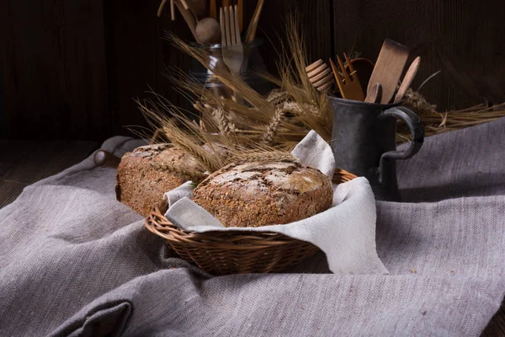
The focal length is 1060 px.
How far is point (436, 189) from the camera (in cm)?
175.9
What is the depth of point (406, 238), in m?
1.525
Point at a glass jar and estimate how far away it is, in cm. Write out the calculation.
Position in the image: (246, 70)
Edges: (189, 69), (265, 68)
Span in pixels = √((265 - 189)² + (69 - 68)²) = 76 px
Physical span ≈ 13.4 cm
Distance = focal length · physical span / span in pixels = 1060 · 13.4 / 76 = 186.9 cm
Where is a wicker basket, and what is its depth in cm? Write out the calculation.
Position in the image: (234, 245)
Edges: (146, 227), (316, 247)
Span in pixels = √((316 - 146)² + (247 - 227)²) = 171 px
Physical span ≈ 22.4 cm
Distance = focal length · physical span / span in pixels = 1060 · 22.4 / 171 = 138.9 cm
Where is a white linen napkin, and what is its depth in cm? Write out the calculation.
Position in the image: (318, 228)
Edges: (163, 196), (374, 225)
Span in pixels = √((374 - 163)² + (225 - 196)²) = 213 px
Physical span ≈ 28.4 cm
Distance = focal length · physical span / span in pixels = 1060 · 28.4 / 213 = 141.3 cm
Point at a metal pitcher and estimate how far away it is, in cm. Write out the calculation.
Position in the image: (372, 141)
Edges: (348, 99), (399, 200)
Span in pixels = √((399 - 348)² + (200 - 99)²) = 113 px
Physical span ≈ 17.4 cm
Distance = focal length · physical span / span in pixels = 1060 · 17.4 / 113 = 163.2 cm
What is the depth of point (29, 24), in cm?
213.5
